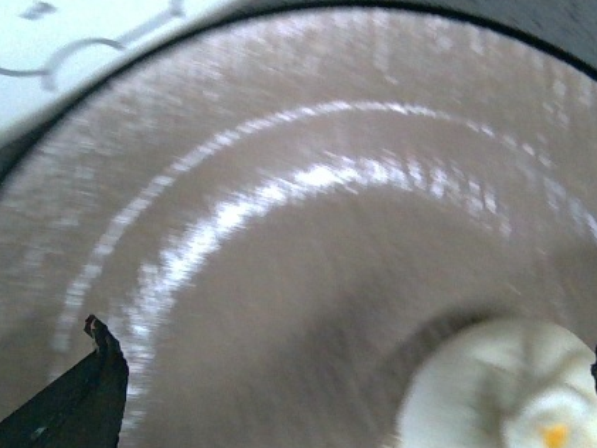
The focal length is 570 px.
Can you measure the surface at (301,115) to the surface at (542,156)? Use cm. Roughly is fine. Answer in JSON.
Answer: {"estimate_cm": 7}
In three-dimensional space, how far apart are the surface at (173,329) and the surface at (143,112)? Use cm. Roughly is fine. Answer in JSON.
Answer: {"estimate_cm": 6}
Is the surface at (556,335) in excess of 7 cm from the lens? Answer in JSON.
Answer: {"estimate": true}
